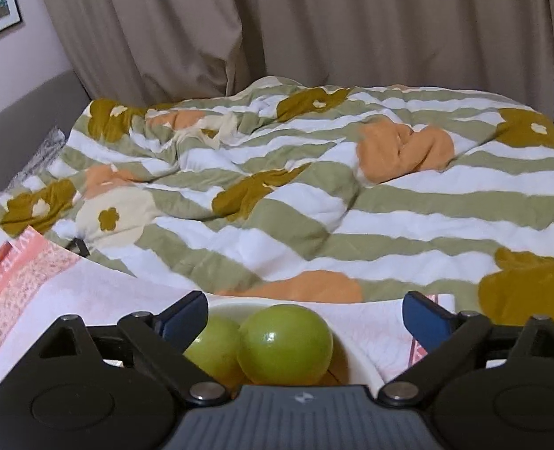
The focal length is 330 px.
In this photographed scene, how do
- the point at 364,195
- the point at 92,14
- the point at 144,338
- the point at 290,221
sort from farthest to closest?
1. the point at 92,14
2. the point at 364,195
3. the point at 290,221
4. the point at 144,338

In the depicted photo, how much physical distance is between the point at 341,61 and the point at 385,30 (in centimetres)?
22.0

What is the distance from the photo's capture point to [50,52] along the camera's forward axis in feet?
4.218

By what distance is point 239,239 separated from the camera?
1.844 feet

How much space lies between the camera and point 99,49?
4.310 ft

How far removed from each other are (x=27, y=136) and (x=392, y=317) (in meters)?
1.675

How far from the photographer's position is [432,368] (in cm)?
6.3

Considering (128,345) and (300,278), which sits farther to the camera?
(300,278)

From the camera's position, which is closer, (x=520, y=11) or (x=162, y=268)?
(x=162, y=268)

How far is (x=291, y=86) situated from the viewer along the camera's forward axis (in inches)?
43.71

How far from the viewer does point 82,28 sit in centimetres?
124.9

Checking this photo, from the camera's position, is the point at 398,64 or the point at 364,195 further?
the point at 398,64

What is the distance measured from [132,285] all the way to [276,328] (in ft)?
0.815

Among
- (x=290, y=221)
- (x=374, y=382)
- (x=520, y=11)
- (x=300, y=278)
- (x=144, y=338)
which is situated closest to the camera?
(x=144, y=338)

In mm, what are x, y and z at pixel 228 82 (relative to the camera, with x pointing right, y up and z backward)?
(-201, 567, -1236)

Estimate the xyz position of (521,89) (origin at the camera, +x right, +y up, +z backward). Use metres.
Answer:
(0.891, 0.502, -0.897)

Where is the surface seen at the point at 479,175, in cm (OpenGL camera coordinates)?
(39.7, 9.6, -56.0)

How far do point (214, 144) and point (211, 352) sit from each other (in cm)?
83.3

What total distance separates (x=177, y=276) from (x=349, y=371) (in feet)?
1.392

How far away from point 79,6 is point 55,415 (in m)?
1.837

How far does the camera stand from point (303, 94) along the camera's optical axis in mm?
1031

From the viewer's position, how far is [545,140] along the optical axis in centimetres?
58.2

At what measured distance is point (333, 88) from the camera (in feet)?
3.643
